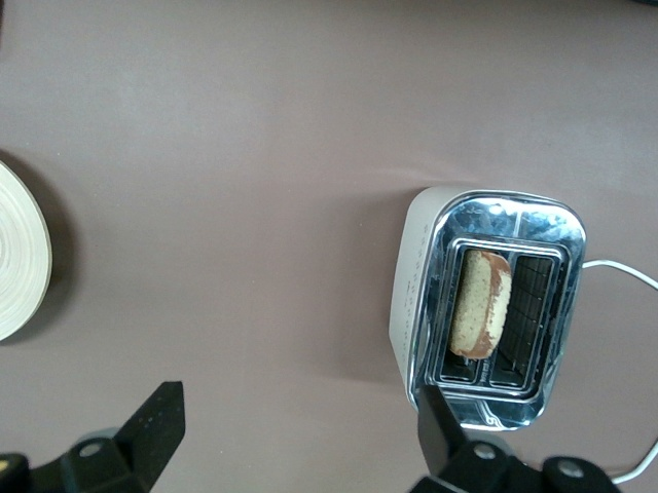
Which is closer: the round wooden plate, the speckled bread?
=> speckled bread
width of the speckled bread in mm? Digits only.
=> 50
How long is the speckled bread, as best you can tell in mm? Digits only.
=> 104
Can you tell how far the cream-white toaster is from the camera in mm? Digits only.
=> 400
